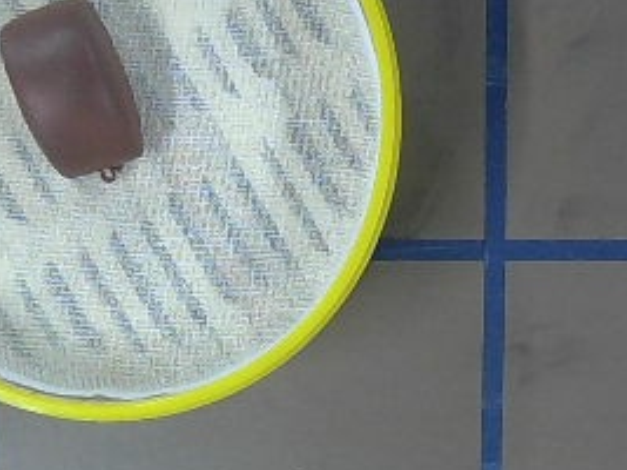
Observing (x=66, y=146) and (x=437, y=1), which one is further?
(x=437, y=1)

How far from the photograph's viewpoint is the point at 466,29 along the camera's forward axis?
51.0 centimetres

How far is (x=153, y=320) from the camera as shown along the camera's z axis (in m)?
0.430

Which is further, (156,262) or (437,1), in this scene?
(437,1)

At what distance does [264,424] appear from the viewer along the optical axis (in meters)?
0.513

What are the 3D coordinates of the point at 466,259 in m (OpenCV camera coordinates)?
(0.072, 0.012, 0.509)

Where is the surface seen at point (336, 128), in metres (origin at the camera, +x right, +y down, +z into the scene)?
(0.010, -0.043, 0.440)

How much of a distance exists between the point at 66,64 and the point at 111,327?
10.2cm

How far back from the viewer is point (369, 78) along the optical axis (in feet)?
1.425

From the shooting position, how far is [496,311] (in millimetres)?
508

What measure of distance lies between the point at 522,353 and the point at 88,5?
248 mm

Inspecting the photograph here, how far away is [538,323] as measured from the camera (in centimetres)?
50.7

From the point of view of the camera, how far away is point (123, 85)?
1.390ft

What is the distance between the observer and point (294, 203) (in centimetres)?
44.3

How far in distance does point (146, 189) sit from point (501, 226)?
0.169 metres

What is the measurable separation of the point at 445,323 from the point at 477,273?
0.091ft

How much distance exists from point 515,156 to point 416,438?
14.1 centimetres

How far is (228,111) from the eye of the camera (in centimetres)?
44.7

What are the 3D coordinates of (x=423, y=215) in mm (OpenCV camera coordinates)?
(52, -9, 511)

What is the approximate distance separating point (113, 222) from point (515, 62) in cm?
20.2

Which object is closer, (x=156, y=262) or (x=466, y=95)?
(x=156, y=262)
